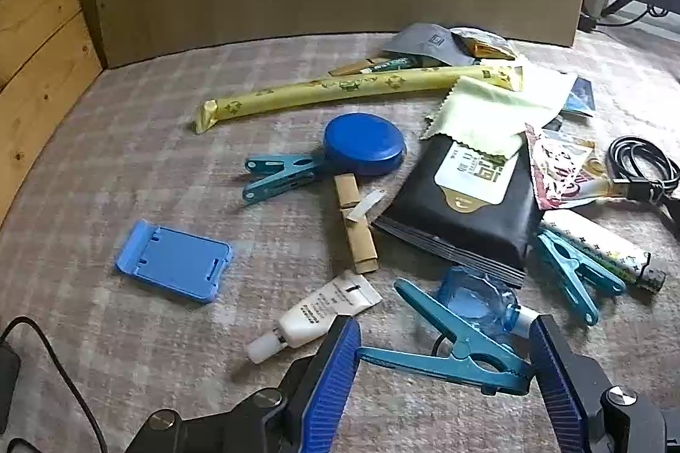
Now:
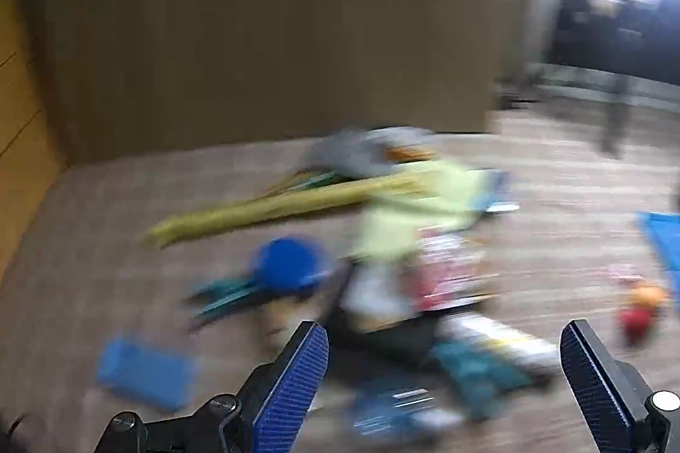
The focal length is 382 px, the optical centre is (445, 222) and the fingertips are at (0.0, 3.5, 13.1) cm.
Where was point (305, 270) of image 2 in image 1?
[377, 147]
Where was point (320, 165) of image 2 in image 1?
[394, 52]
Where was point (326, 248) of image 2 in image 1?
[401, 128]
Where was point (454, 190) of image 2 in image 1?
[547, 88]
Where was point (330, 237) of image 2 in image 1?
[405, 119]
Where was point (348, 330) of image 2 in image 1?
[425, 210]
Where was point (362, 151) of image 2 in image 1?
[441, 42]
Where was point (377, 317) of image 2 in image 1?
[457, 200]
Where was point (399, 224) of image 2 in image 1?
[483, 114]
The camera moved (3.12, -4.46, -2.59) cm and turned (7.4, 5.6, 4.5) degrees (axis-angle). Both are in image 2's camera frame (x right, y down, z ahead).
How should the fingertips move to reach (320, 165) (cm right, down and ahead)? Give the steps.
In image 1: (394, 52)
Lens distortion: too large to triangulate
Depth ≈ 31.4 cm
Right of the camera ≈ -10.8 cm
Down from the camera ≈ -5.0 cm
From the fingertips = (right, down, depth) - fingertips = (-10.8, -5.0, 31.4) - (0.0, 3.5, 13.1) = (-10.8, -8.5, 18.3) cm
Between the fingers? no
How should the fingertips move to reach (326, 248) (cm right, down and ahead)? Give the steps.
In image 1: (401, 128)
Lens distortion: small
With the camera's turn undone = (401, 128) rotated by (-7.4, -5.6, -4.5) degrees = (359, 183)
Disparity in y = 183 - 248 = -65 px
Pixels from centre = 183 - 222 = -39 px
Depth = (focal length × move down - pixels from centre × move ahead) / disparity = (382 × (-4.46) - (-39) × (-2.59)) / (-65) = (-1703.72 - 101.01) / (-65) = -1804.73 / (-65) = 27.8 cm
Right of the camera ≈ -8.9 cm
Down from the camera ≈ 1.9 cm
From the fingertips = (right, down, depth) - fingertips = (-8.9, 1.9, 27.8) - (0.0, 3.5, 13.1) = (-8.9, -1.6, 14.7) cm
Between the fingers? no
